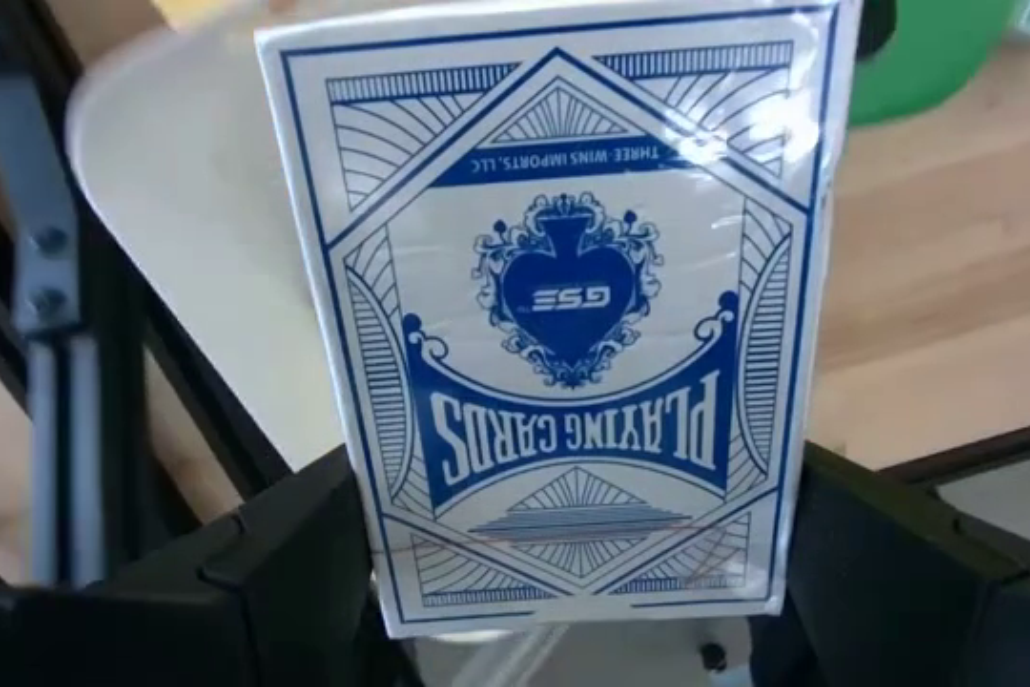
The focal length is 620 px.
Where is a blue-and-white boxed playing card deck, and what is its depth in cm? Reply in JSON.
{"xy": [561, 159], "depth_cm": 7.1}
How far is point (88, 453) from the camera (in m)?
0.175
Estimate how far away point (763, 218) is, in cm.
7.3
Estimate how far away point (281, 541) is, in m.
0.068
